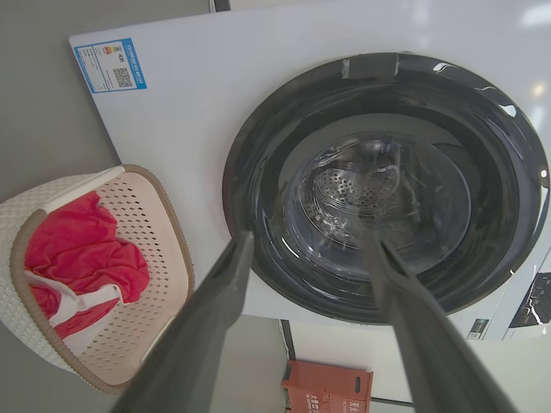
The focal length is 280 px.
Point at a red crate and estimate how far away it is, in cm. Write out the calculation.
Location: (328, 387)
Opposite edges: (282, 386), (371, 386)
Apparent size = 371 - 282 = 89 px
Real size ≈ 44.5 cm
Distance from the camera = focal length * real size / apparent size = 280 * 44.5 / 89 = 140.0 cm
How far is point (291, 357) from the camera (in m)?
1.463
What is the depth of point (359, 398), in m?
1.321
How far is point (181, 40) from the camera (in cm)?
37.5
